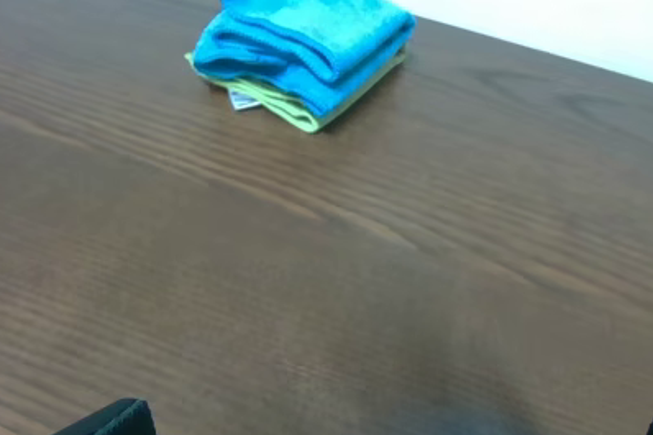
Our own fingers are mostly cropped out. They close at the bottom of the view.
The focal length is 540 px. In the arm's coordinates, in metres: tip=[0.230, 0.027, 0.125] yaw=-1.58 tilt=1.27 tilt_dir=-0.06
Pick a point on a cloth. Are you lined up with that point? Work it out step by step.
Cloth: at (305, 33)
Spot straight below the gripper: below the image
Gap right in the image ≈ -0.051 m
Gap up in the image ≈ 0.303 m
Image right, in the arm's axes = (cos(yaw), sin(yaw)) = (cos(-1.58), sin(-1.58)) = (-0.009, -1.000)
Image up, in the arm's axes = (-sin(yaw), cos(yaw)) = (1.000, -0.009)
Move = gap right × image right + gap up × image up = -0.051 × (-0.009, -1.000) + 0.303 × (1.000, -0.009) = (0.303, 0.048) m
Target = tip + move = (0.230, 0.027) + (0.303, 0.048) = (0.533, 0.075) m
Distance to move = √(0.303² + 0.048²) = 0.307 m
Lined up (within 0.02 m)? 0.307 ≥ 0.02, so no
